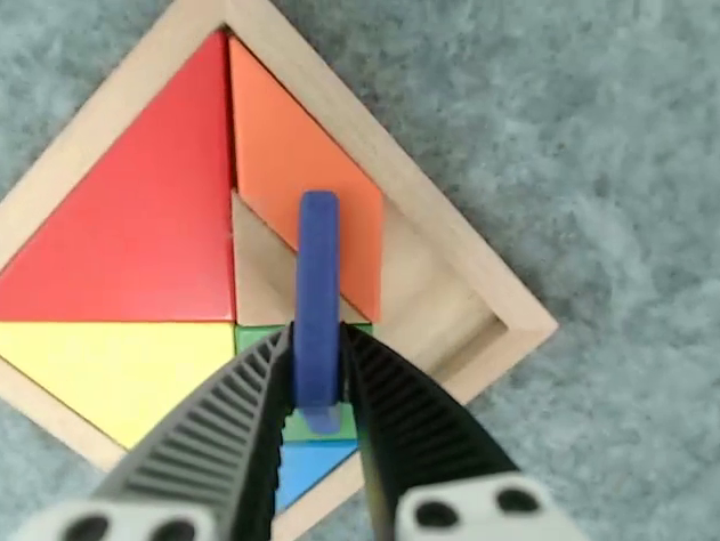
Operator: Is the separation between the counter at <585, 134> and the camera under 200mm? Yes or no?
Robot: Yes.
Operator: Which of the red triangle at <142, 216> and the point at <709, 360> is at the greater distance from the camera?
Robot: point at <709, 360>
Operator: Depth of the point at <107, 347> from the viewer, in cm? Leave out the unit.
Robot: 13.5
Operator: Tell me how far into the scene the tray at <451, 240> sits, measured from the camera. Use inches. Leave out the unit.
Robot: 5.1
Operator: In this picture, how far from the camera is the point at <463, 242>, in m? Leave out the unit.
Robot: 0.129
